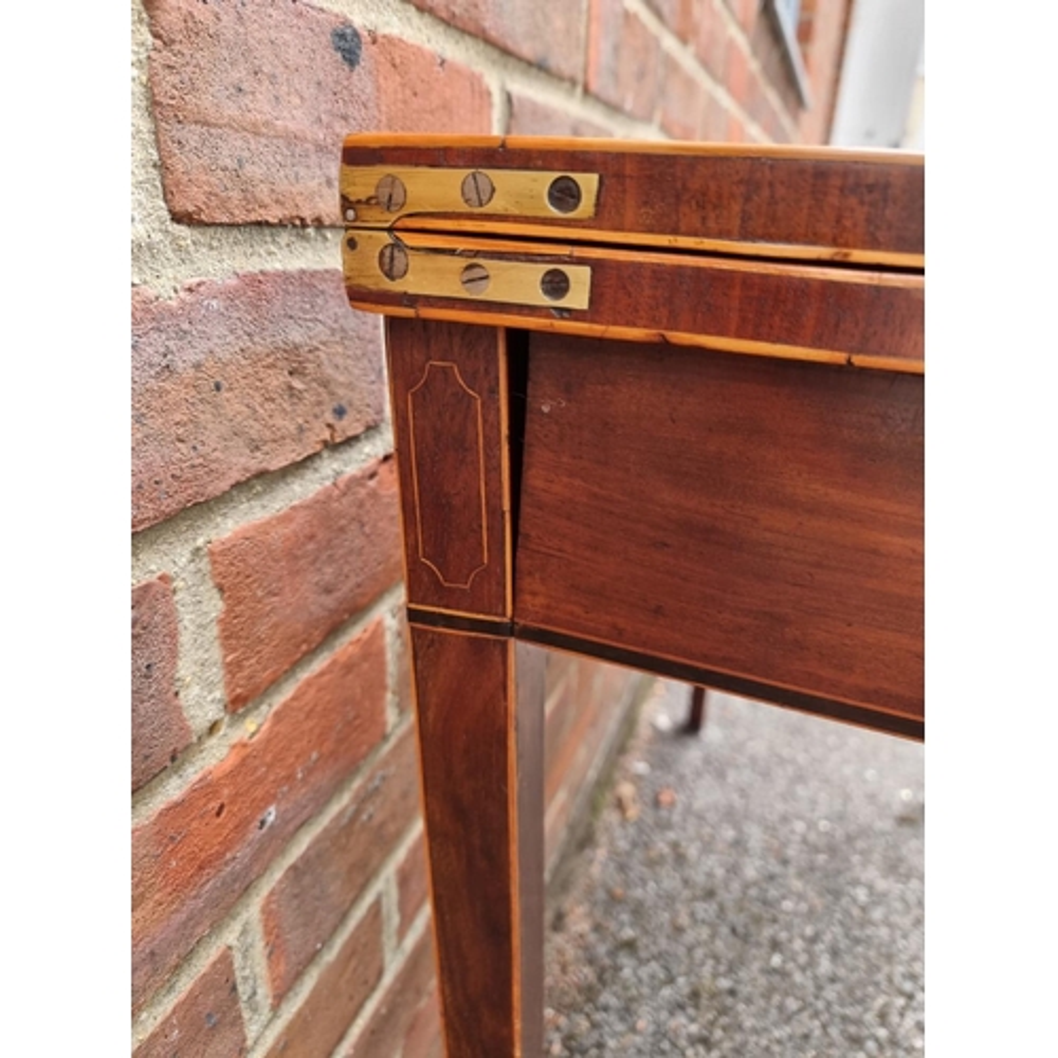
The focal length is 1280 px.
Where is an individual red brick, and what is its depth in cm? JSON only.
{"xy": [250, 805], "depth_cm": 48.7}
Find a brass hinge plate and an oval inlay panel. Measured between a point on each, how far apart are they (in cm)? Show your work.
Brass hinge plate: at (462, 193), depth ≈ 35.3 cm
Oval inlay panel: at (447, 475), depth ≈ 39.4 cm
Offset across the image ≈ 7.6 cm
Depth offset = 39.4 - 35.3 = 4.1 cm
Total distance = √(offset across the image² + depth offset²) = √(7.6² + 4.1²) = 8.6 cm
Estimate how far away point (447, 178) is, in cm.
35.4
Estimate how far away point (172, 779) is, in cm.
43.4
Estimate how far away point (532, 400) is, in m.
0.379
